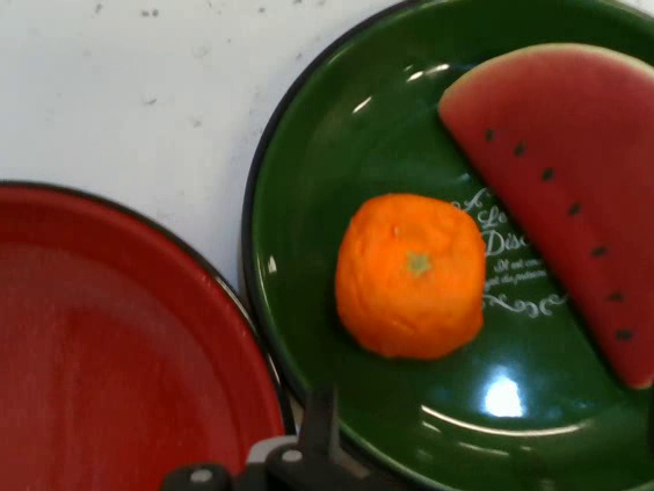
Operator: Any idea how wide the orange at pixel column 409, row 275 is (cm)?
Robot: 5.6 cm
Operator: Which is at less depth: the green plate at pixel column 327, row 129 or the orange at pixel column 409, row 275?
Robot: The orange
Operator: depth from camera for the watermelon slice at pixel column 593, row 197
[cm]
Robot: 28.5 cm
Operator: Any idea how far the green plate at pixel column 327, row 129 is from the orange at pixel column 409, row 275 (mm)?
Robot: 95 mm
